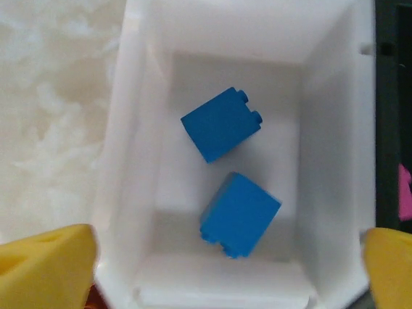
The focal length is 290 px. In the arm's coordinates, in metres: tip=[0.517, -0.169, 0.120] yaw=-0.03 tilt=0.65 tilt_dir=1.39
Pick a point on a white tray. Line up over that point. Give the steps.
White tray: at (119, 143)
Going straight down, the gripper lands at: (215, 219)
Offset right in the picture ≈ -0.045 m
Offset up in the picture ≈ 0.036 m
Picture right, in the arm's axes = (cos(yaw), sin(yaw)) = (cos(-0.03), sin(-0.03)) = (1.000, -0.030)
Picture up, in the arm's axes = (-sin(yaw), cos(yaw)) = (0.030, 1.000)
Move = offset right × picture right + offset up × picture up = -0.045 × (1.000, -0.030) + 0.036 × (0.030, 1.000) = (-0.044, 0.037) m
New position = tip + move = (0.517, -0.169) + (-0.044, 0.037) = (0.473, -0.132) m
Length of the move = √((-0.044)² + 0.037²) = 0.057 m
Lined up to begin with (within 0.02 m)? 0.057 ≥ 0.02, so no
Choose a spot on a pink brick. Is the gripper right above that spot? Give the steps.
Pink brick: at (407, 193)
Going straight down, the gripper lands at: (215, 219)
Offset right in the picture ≈ 0.117 m
Offset up in the picture ≈ 0.016 m
Picture right, in the arm's axes = (cos(yaw), sin(yaw)) = (cos(-0.03), sin(-0.03)) = (1.000, -0.030)
Picture up, in the arm's axes = (-sin(yaw), cos(yaw)) = (0.030, 1.000)
Move = offset right × picture right + offset up × picture up = 0.117 × (1.000, -0.030) + 0.016 × (0.030, 1.000) = (0.117, 0.012) m
New position = tip + move = (0.517, -0.169) + (0.117, 0.012) = (0.634, -0.157) m
Length of the move = √(0.117² + 0.012²) = 0.118 m
Lined up (within 0.02 m)? 0.118 ≥ 0.02, so no
